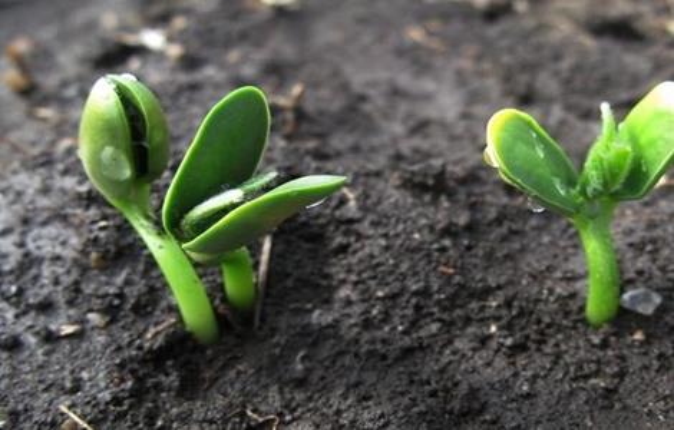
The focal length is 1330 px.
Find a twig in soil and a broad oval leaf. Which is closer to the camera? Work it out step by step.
Twig in soil: pixel (263, 277), depth ≈ 24.5 cm
Broad oval leaf: pixel (261, 215), depth ≈ 20.2 cm
Compare the depths: 20.2 < 24.5
Answer: broad oval leaf
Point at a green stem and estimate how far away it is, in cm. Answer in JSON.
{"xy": [177, 277], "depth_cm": 22.3}
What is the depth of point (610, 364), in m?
0.231
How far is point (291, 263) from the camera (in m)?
0.250
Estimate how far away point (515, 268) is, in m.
0.252
